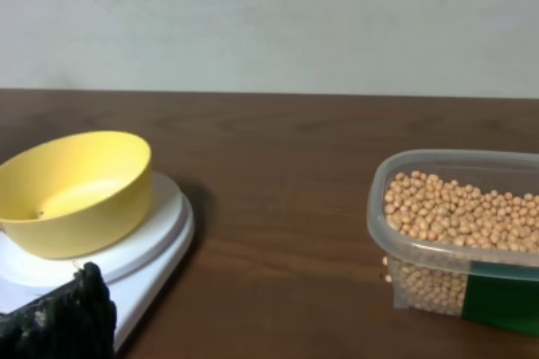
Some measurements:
1. For a person standing where the camera is and facing the same way, which hand, right or left, is nearer to the bowl at (63,198)?
left
2. To push the bowl at (63,198) off the nearer of the photo's left and right edges, which side of it do I poke, left or right?
right
